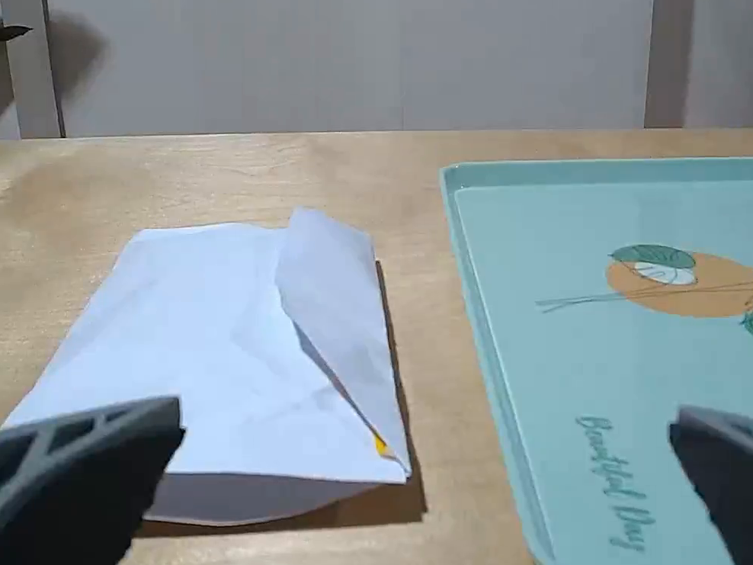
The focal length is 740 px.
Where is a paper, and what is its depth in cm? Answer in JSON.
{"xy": [209, 317], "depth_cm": 25.1}
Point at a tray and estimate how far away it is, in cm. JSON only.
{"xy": [629, 290], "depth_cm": 33.0}
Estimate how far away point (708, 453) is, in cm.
9.7
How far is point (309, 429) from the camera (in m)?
0.208
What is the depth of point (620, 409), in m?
0.249
